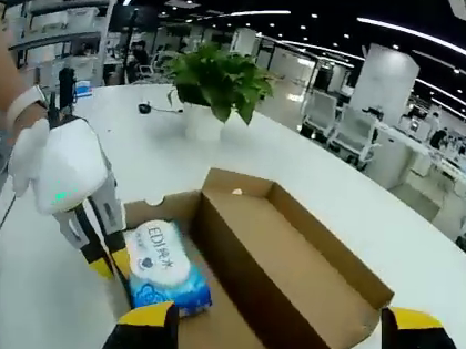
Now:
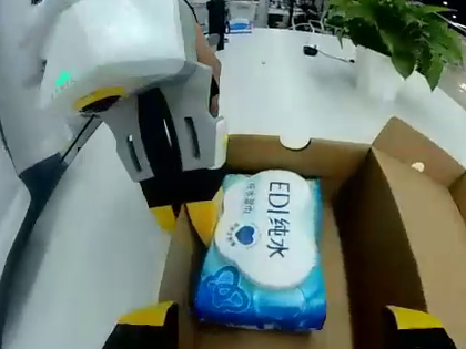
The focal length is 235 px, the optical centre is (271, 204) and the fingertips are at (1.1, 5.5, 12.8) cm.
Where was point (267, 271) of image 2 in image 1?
[167, 277]
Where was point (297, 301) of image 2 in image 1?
[190, 287]
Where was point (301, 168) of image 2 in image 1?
[163, 216]
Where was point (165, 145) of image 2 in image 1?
[95, 222]
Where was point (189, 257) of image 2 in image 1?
[122, 286]
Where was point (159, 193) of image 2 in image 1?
[95, 251]
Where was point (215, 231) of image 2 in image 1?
[130, 266]
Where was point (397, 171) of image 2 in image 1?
[223, 199]
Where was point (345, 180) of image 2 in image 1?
[191, 215]
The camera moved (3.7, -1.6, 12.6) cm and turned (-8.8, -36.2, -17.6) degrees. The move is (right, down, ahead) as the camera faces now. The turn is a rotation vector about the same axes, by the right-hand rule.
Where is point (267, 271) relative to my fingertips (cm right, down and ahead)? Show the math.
Same point in image 1: (167, 277)
Lens distortion: too large to triangulate
Depth ≈ 15.2 cm
Right of the camera ≈ -0.3 cm
Down from the camera ≈ 4.5 cm
From the fingertips = (right, down, depth) − fingertips = (-0.3, 4.5, 15.2) − (1.1, 5.5, 12.8) = (-1.4, -1.0, 2.4) cm
Between the fingers? no
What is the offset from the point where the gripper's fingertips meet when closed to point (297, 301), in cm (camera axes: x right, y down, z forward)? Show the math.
Same point in image 1: (190, 287)
Lens distortion: large, but it mostly cancels out here
Without the rotation = (190, 287) rotated by (8.8, 36.2, 17.6) degrees = (327, 242)
Disparity in y = 242 − 301 = -59 px
Pixels from centre = 242 − 204 = 38 px
Depth = (focal length × move down − pixels from centre × move ahead) ÷ disparity = (235 × (-1.6) − 38 × 12.6) ÷ (-59) = (-376 − 478.8) ÷ (-59) = -854.8 ÷ (-59) = 14.5 cm
Right of the camera ≈ 1.7 cm
Down from the camera ≈ 6.5 cm
From the fingertips = (right, down, depth) − fingertips = (1.7, 6.5, 14.5) − (1.1, 5.5, 12.8) = (0.6, 1.0, 1.7) cm
Between the fingers? no
